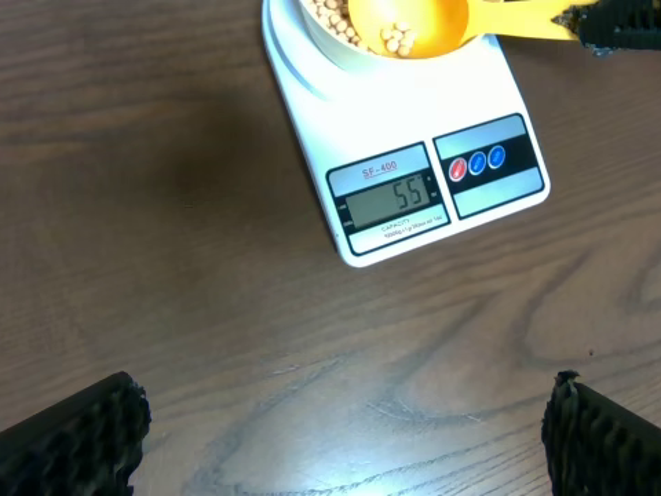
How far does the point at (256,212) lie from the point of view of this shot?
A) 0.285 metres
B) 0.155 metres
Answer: A)
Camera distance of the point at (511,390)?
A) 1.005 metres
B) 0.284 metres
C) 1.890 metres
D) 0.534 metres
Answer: B)
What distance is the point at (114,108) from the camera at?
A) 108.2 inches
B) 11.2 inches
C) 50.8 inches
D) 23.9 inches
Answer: B)
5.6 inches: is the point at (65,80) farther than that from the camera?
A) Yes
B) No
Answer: A)
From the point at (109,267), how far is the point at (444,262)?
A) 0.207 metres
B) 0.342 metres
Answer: A)
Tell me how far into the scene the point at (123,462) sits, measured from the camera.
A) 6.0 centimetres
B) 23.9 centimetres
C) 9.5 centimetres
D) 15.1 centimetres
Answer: C)
